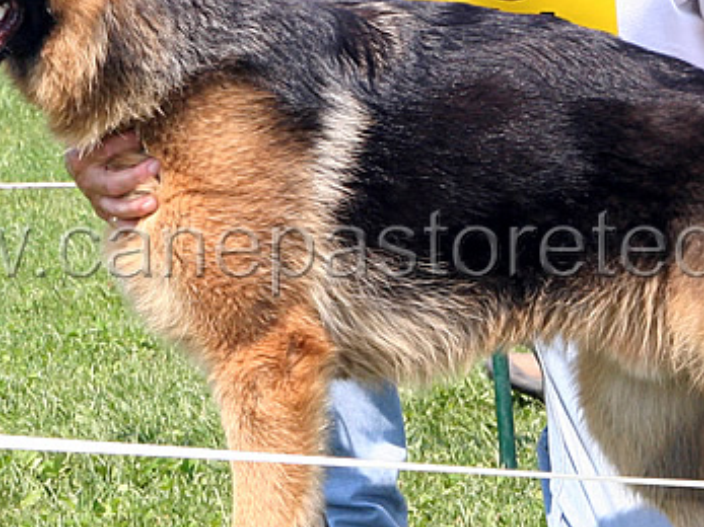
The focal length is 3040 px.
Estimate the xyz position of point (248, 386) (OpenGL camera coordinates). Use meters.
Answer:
(-0.21, -0.25, -6.16)

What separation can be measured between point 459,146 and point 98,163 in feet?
2.49

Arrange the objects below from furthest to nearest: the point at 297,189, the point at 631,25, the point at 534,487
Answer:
the point at 534,487 → the point at 631,25 → the point at 297,189

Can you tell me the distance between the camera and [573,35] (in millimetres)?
6442

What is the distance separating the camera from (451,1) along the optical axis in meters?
7.31

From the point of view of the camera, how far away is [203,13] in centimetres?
626

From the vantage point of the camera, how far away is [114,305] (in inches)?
475

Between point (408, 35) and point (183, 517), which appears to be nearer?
point (408, 35)

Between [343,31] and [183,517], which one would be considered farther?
[183,517]

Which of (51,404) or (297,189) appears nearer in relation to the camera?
(297,189)

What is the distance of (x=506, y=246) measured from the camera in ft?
20.6

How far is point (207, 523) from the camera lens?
8.13 metres

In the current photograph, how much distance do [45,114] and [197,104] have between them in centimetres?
44

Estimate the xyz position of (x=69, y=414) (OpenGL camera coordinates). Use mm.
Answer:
(-891, -478, -9657)

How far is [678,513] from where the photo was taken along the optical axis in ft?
24.3

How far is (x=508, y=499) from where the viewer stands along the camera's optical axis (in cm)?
856

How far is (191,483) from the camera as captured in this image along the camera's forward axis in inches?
341

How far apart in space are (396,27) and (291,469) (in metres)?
1.00

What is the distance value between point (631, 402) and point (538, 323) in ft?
3.20

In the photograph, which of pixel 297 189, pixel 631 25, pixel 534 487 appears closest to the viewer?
pixel 297 189

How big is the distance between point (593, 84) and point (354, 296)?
0.67m

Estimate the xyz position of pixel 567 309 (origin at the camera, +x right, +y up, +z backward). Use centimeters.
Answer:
(45, -10, -633)

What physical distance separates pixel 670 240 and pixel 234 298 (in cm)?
89
